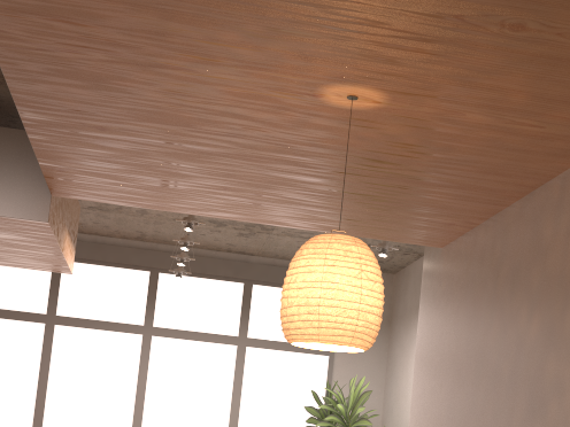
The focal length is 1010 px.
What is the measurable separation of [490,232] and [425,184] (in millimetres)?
729

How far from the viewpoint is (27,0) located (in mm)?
3669

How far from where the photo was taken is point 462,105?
418 centimetres

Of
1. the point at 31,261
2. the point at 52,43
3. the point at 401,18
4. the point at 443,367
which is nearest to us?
the point at 401,18

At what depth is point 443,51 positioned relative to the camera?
3.68 meters

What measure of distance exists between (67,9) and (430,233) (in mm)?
3358

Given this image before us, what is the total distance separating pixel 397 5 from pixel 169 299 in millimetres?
7921

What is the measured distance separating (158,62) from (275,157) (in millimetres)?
1231

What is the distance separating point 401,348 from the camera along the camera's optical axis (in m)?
10.6

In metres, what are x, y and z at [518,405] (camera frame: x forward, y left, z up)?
(4.99, -1.17, -0.96)

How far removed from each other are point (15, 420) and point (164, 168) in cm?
582

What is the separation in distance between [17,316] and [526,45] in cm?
819

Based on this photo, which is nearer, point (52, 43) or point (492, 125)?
point (52, 43)

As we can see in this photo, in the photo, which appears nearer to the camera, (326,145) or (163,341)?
(326,145)

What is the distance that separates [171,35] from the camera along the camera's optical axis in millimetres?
3819

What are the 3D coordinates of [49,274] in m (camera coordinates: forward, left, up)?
(10.85, 2.49, -0.66)

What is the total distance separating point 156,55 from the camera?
4.03m

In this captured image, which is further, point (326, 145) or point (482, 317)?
point (482, 317)

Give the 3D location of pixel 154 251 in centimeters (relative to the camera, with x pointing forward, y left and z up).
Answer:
(1101, 140, -42)

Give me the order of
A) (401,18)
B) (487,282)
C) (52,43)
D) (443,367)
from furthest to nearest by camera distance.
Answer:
(443,367), (487,282), (52,43), (401,18)

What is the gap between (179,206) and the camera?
649 cm

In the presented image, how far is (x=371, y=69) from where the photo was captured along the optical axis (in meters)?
3.92

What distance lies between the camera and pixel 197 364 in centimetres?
1085
